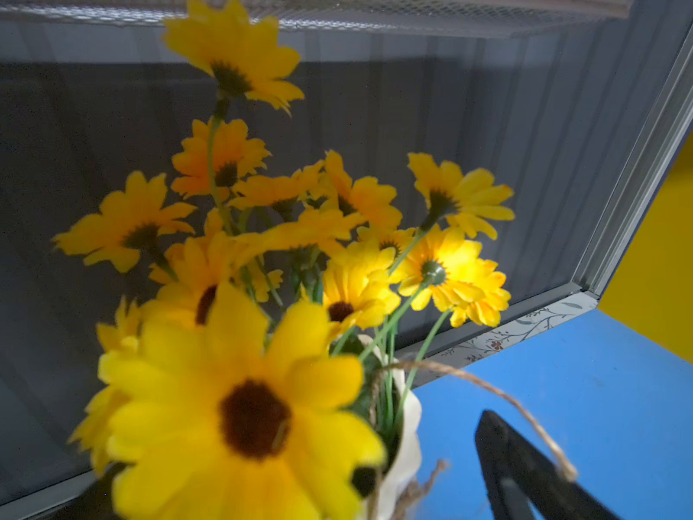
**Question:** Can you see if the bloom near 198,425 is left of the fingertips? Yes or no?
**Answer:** Yes

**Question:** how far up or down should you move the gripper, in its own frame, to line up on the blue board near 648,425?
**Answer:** Down 77 mm

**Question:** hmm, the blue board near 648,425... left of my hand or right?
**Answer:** Right

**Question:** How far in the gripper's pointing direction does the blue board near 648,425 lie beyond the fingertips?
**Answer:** About 54 mm

